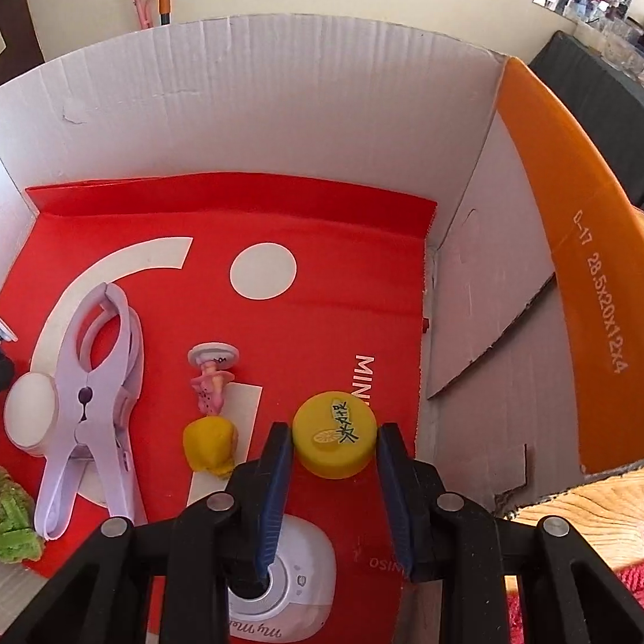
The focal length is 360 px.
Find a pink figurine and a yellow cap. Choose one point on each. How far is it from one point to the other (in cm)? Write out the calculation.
Pink figurine: pixel (211, 356), depth: about 13.0 cm
Yellow cap: pixel (333, 427), depth: about 11.6 cm
Gap across the image: about 5.1 cm
Depth gap = 13.0 - 11.6 = 1.4 cm
Total distance = sqrt(gap across the image^2 + depth gap^2) = sqrt(5.1^2 + 1.4^2) = 5.3 cm
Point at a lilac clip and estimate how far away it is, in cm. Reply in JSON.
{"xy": [98, 398], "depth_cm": 11.6}
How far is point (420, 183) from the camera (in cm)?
14.4
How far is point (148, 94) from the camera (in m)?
0.12
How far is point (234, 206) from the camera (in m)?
0.17
